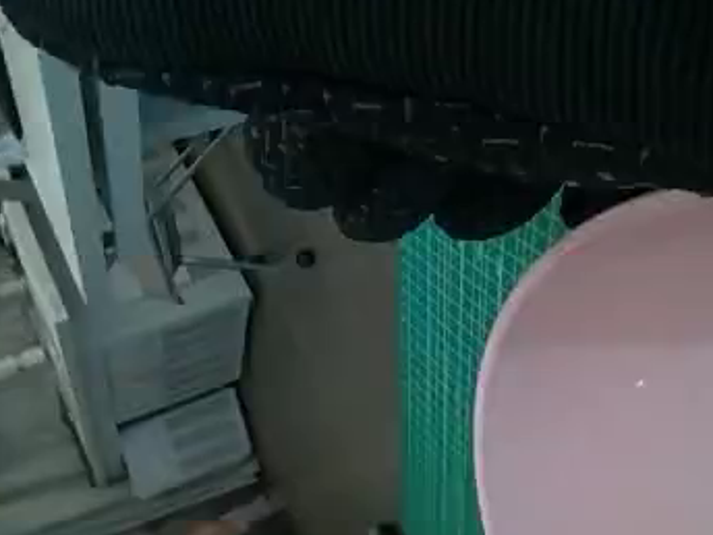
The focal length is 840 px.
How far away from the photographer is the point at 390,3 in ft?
0.208

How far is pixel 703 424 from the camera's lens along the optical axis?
0.196 metres

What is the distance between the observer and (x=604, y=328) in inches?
6.86

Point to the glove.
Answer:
(593, 11)

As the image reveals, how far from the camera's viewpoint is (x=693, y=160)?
0.186ft

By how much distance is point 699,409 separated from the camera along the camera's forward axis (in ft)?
0.633

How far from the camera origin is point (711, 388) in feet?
0.619
